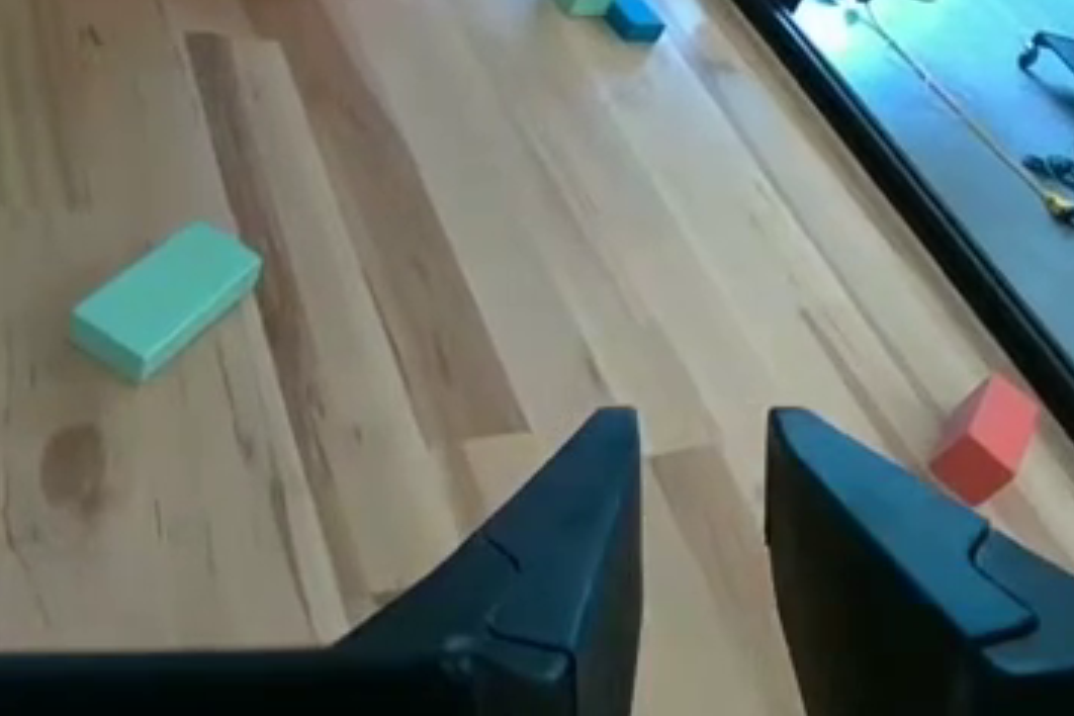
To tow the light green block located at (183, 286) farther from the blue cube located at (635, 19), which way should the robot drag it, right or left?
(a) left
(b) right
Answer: (a) left
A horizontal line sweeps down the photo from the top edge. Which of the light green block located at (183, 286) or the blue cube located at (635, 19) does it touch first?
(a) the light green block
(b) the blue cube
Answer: (b) the blue cube
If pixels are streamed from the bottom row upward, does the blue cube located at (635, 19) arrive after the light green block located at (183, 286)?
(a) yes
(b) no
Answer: (a) yes
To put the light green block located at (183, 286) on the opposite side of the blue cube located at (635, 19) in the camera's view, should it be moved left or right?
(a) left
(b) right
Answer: (b) right
